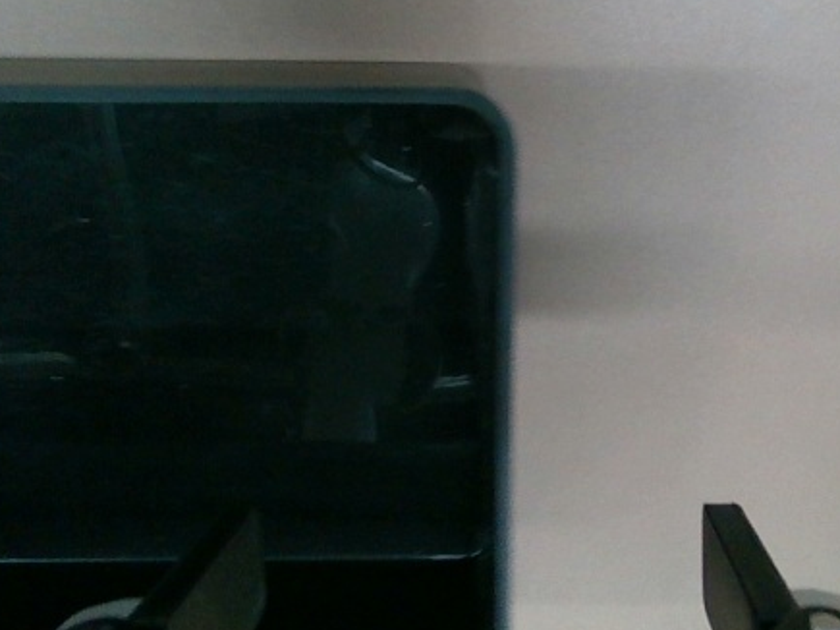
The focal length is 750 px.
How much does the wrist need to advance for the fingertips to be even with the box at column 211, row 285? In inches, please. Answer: 5.2
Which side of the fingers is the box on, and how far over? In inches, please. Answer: left 4.5
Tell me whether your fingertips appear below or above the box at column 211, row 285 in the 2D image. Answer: below
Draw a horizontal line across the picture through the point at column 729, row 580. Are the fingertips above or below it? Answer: above
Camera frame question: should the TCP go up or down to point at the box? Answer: up
